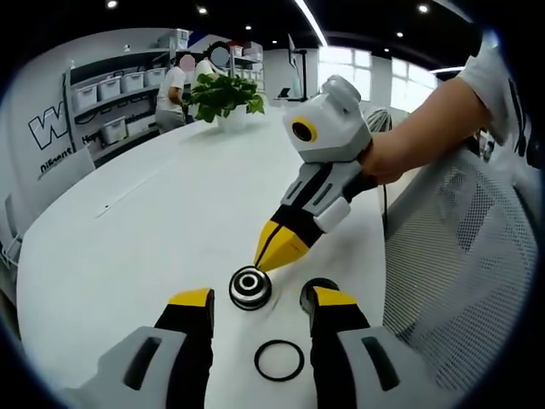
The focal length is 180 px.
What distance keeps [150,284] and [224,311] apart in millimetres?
110

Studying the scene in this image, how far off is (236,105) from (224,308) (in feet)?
2.50

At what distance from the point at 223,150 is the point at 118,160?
0.61 meters

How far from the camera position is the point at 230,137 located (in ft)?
2.27

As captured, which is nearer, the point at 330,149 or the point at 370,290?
the point at 330,149

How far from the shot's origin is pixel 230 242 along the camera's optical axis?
0.25 m

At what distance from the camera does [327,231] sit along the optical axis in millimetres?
150

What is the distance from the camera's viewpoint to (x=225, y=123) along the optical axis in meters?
0.74

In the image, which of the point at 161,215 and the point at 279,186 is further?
the point at 279,186

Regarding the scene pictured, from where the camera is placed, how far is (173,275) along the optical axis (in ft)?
0.65

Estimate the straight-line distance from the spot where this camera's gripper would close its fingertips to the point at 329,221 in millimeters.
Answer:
73

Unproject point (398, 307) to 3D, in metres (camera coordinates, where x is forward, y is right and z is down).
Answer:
(0.159, 0.161, 0.124)

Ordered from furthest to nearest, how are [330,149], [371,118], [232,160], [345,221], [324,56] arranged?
[324,56]
[371,118]
[232,160]
[345,221]
[330,149]

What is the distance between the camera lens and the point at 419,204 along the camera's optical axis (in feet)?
0.71

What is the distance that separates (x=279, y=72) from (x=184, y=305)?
561.6 cm

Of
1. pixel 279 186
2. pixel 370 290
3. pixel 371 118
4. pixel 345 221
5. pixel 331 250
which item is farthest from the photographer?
pixel 371 118

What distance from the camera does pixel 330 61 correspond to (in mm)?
3616

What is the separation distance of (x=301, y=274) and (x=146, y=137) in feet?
8.67

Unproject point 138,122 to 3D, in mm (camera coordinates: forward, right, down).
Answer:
(1618, -1633, -1068)

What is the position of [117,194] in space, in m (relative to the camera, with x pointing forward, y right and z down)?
(0.374, -0.429, -0.038)

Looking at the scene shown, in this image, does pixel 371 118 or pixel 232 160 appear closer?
pixel 232 160

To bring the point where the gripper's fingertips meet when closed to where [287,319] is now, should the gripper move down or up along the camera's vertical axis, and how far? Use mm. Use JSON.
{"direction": "down", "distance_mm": 55}

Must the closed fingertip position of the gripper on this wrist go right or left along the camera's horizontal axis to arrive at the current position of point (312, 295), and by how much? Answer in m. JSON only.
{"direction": "right", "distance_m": 0.022}

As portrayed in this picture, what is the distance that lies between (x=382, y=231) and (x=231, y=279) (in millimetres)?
240

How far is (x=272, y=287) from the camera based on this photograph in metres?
0.19

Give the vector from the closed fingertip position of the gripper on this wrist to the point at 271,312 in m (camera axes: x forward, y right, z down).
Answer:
(0.051, -0.002, 0.050)

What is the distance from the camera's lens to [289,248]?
0.15 meters
